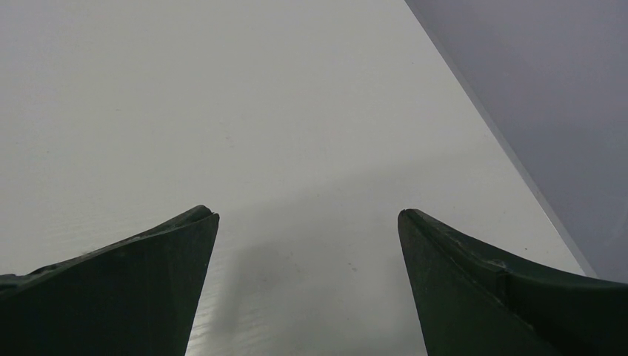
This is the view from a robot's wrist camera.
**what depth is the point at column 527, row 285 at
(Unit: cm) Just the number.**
6.5

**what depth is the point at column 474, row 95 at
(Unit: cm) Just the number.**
29.5

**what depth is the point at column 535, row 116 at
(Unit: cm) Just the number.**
25.2

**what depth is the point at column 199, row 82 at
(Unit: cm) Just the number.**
26.3

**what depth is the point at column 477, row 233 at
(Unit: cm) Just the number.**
22.1

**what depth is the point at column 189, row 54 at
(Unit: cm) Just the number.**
27.8

